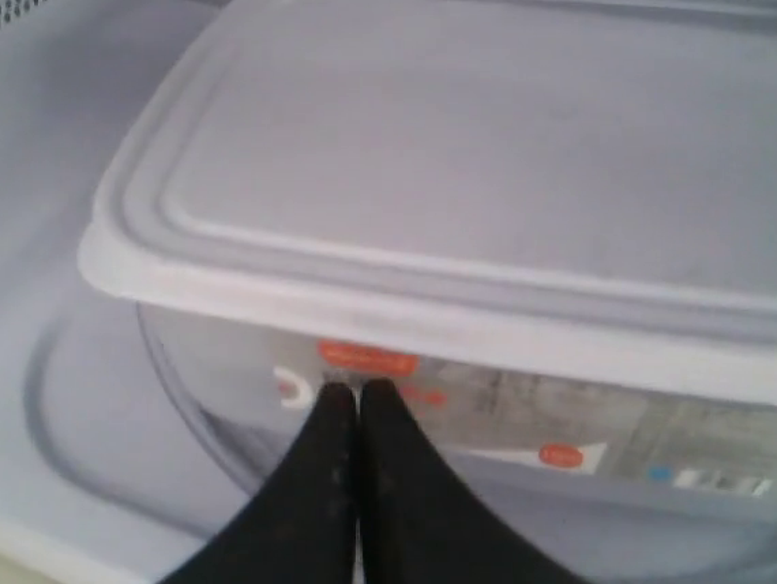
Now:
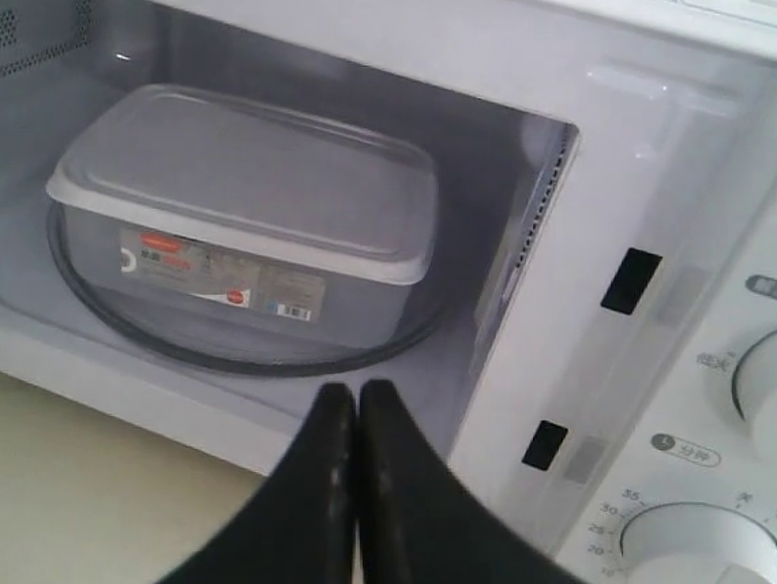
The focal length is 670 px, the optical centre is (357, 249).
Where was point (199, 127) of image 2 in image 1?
[382, 48]
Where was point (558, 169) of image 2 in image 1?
out of view
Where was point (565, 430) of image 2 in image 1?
out of view
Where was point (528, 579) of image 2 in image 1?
on the gripper
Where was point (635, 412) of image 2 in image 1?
out of view
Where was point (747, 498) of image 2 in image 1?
out of view
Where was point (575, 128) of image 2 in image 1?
out of view
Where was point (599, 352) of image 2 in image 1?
out of view
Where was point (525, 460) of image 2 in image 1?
out of view
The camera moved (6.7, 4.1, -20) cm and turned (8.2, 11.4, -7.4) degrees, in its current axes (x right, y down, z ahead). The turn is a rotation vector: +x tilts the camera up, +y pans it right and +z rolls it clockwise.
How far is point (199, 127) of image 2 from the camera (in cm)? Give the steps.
Match in image 1: (382, 48)
Lens distortion: small
With the camera's turn undone = (382, 48) rotated by (-8.2, -11.4, 7.4) degrees = (268, 144)
Shift in x = 268 - 199 = 69 px
Pixels from centre = 268 - 357 = -89 px
Depth = (focal length * move right - pixels from centre * move ahead) / shift = (670 * 6.7 - (-89) * (-20)) / 69 = (4489 - 1780) / 69 = 2709 / 69 = 39.3 cm
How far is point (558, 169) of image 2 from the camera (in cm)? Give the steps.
Match in image 1: out of view, so can't triangulate
Depth ≈ 21.0 cm
